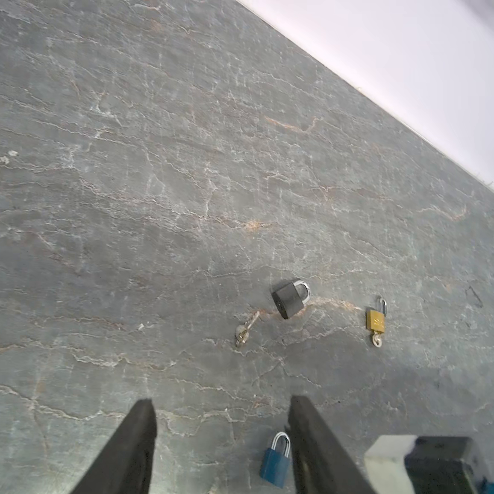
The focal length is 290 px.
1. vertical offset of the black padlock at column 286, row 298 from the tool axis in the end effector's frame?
10.5 cm down
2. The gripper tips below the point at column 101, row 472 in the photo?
Nope
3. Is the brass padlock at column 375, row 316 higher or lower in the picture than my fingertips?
Higher
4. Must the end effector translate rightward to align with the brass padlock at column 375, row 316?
Yep
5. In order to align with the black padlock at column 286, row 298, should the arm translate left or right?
Right
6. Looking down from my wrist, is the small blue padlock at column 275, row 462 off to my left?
Nope
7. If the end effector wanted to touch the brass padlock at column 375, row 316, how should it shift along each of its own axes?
21.6 cm right, then 15.6 cm down, then 24.6 cm forward
